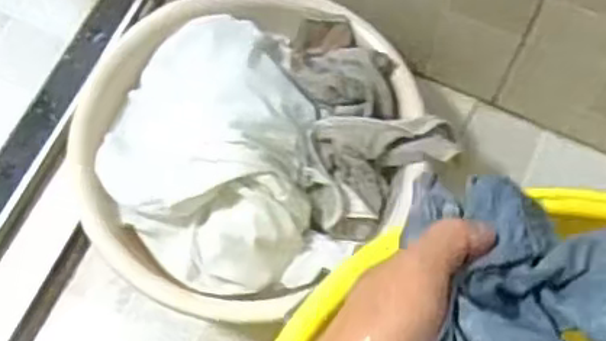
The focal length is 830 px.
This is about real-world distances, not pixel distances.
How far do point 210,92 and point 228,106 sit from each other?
21 millimetres

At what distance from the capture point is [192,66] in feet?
2.45

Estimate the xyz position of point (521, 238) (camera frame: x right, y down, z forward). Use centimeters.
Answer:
(10.3, 3.2, 40.0)

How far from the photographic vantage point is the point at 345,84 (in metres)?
0.73

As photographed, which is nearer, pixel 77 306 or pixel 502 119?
pixel 77 306

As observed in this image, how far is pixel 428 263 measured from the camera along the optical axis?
366 millimetres

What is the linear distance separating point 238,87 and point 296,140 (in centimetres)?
7.0

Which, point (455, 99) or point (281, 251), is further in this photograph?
point (455, 99)

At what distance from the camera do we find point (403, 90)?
0.75 m

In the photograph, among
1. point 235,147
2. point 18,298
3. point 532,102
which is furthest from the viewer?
point 532,102

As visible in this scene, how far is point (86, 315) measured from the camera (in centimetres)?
78.7

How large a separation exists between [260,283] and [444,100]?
0.29 meters

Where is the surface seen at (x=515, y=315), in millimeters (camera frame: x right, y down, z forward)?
(101, 69, 406)

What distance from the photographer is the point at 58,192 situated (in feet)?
2.59

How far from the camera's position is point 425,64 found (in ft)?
2.81

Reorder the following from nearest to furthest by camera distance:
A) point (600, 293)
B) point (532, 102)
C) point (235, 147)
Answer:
point (600, 293)
point (235, 147)
point (532, 102)

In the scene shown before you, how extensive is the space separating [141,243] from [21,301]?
131mm

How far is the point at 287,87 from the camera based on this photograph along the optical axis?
2.470 ft

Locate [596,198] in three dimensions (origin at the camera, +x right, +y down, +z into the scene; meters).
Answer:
(0.170, 0.016, 0.495)

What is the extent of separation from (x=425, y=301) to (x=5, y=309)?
1.724 ft

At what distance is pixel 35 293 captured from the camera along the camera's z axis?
0.77m

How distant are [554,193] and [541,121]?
385 millimetres
